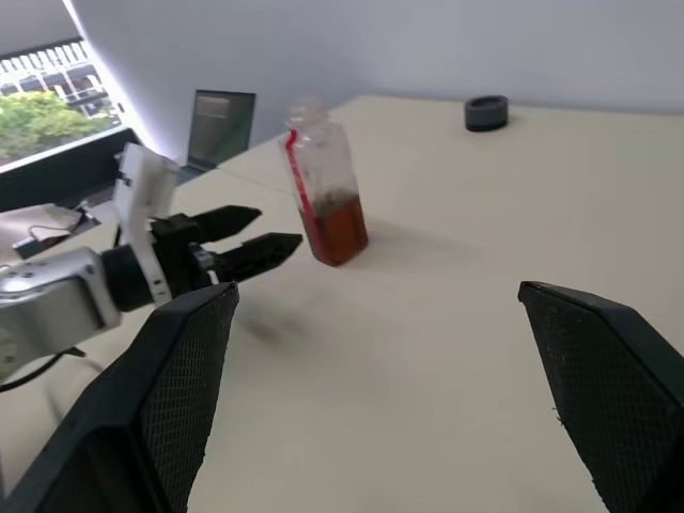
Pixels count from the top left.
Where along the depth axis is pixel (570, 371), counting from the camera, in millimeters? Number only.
82
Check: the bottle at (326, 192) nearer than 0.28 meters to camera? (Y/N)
N
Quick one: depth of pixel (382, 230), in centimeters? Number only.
45
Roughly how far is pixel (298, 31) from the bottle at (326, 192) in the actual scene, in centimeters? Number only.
62
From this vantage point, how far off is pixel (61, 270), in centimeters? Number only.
27
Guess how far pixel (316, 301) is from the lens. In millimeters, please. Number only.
383
